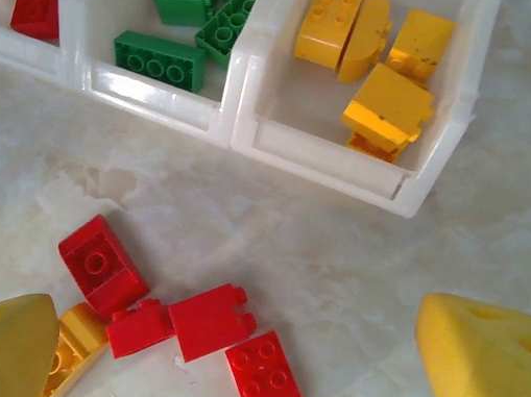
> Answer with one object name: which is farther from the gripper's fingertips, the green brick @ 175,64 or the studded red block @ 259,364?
green brick
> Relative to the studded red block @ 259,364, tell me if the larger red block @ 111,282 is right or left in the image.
left
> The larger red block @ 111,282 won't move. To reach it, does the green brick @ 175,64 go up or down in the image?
down
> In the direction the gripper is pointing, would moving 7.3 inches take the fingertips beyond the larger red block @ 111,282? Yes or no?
yes
